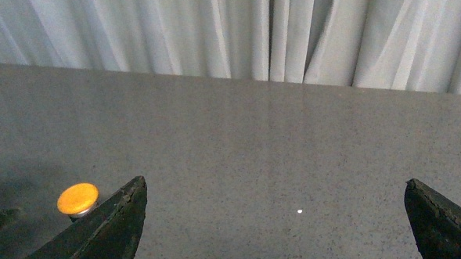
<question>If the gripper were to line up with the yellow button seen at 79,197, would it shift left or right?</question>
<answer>Left</answer>
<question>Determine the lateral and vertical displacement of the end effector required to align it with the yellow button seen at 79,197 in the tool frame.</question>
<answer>0.182 m to the left, 0.158 m down</answer>
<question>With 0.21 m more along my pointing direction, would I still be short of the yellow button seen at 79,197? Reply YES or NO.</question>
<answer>NO</answer>
